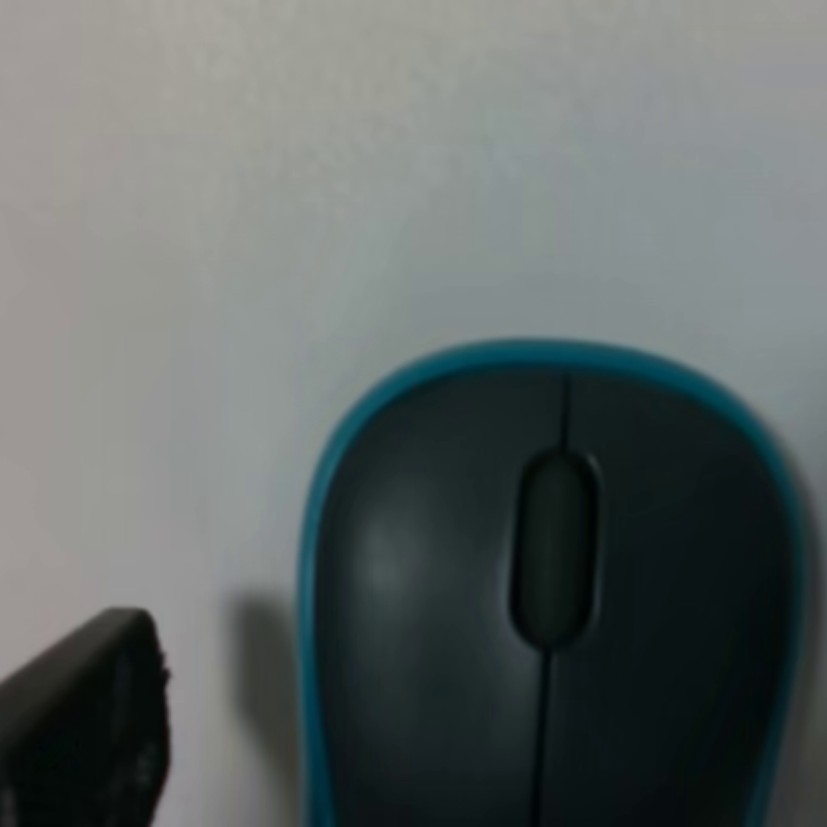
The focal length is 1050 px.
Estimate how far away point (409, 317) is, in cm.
12.5
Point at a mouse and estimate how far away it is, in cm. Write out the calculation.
Pixel: (559, 534)
Edge pixels: (300, 584), (802, 584)
Size in pixels = 802 - 300 = 502 px
Real size ≈ 5.8 cm
Depth = focal length * real size / size in pixels = 1050 * 5.8 / 502 = 12.1 cm
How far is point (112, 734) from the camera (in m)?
0.10
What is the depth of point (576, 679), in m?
0.11
